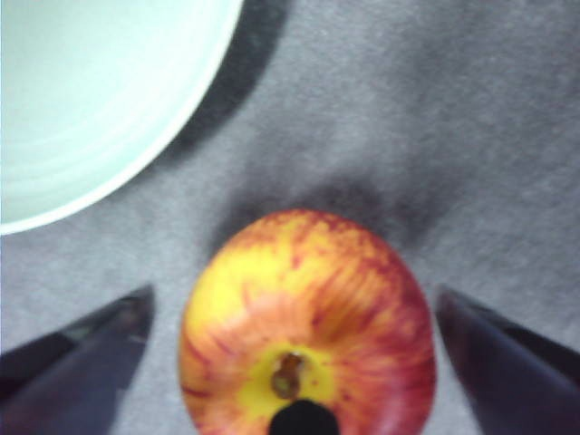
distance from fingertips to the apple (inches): 1.7
